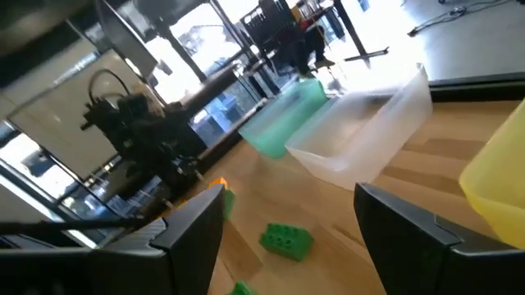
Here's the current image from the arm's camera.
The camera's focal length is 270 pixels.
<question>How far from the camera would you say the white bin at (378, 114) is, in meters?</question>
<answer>0.307m from the camera.</answer>
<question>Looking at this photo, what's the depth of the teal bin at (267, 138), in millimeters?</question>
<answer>Roughly 514mm from the viewpoint.</answer>
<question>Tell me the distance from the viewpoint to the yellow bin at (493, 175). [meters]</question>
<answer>About 0.191m.</answer>
